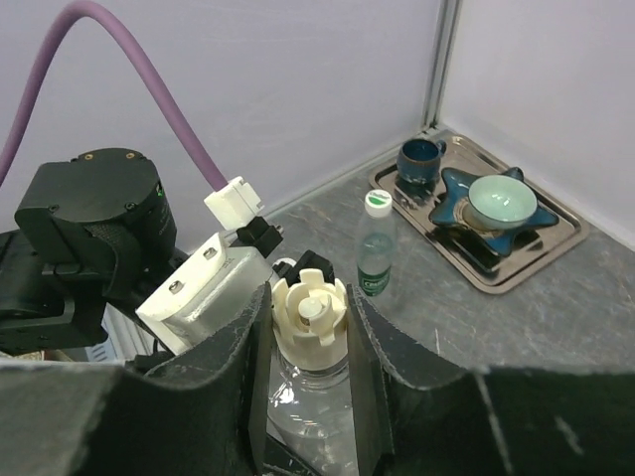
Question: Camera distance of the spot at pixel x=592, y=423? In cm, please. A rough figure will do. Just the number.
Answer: 3

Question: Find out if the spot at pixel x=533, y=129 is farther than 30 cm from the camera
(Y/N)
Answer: Y

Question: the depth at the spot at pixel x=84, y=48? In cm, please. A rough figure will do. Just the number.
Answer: 47

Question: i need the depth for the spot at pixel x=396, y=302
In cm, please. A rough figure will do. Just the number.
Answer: 63

